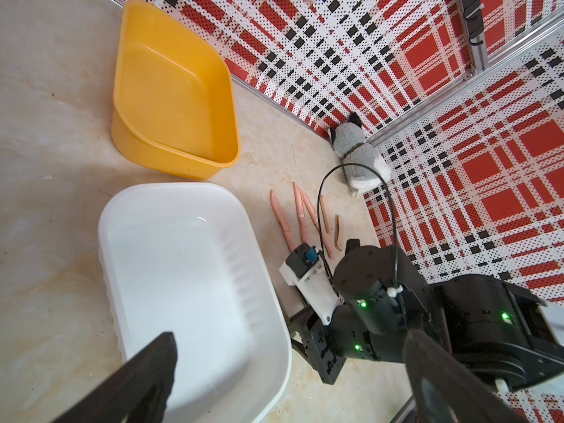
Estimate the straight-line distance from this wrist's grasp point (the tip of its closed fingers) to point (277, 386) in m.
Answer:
0.219

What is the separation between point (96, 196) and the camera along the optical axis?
0.883 feet

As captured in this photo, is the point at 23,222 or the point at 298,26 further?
the point at 298,26

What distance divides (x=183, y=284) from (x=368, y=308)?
0.216 metres

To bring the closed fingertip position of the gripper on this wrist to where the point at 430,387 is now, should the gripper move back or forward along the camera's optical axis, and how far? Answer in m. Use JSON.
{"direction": "back", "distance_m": 0.018}

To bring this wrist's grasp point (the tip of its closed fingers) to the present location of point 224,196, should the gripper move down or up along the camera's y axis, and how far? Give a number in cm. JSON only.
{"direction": "up", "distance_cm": 6.8}

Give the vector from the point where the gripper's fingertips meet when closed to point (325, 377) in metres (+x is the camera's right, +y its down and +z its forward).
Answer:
(0.048, 0.134, 0.185)

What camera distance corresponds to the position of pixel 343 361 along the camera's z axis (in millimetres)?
302

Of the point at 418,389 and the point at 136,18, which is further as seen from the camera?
the point at 136,18

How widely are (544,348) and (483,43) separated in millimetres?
722

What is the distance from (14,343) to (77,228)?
97 millimetres

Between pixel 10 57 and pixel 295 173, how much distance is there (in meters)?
0.462

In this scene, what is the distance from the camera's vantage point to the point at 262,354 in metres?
0.312

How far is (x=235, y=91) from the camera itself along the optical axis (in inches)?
21.15

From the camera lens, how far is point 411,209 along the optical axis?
2.620 feet

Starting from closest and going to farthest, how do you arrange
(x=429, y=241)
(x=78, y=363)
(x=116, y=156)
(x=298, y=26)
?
(x=78, y=363) < (x=116, y=156) < (x=298, y=26) < (x=429, y=241)

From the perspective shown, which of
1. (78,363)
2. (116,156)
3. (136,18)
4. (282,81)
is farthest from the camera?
(282,81)

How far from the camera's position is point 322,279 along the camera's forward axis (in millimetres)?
306

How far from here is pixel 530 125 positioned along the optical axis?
614 millimetres

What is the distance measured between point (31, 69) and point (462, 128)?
3.171 ft

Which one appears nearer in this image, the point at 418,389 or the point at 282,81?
the point at 418,389

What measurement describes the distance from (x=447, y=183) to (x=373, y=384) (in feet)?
1.945

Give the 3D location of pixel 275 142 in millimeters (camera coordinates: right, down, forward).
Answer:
(-16, -157, 572)

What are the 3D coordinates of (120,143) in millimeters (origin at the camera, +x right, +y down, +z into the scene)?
(-193, -76, 289)

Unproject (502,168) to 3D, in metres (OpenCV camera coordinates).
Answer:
(0.617, -0.114, 0.644)

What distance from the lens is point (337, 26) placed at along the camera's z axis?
548 mm

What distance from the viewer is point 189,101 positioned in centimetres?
41.9
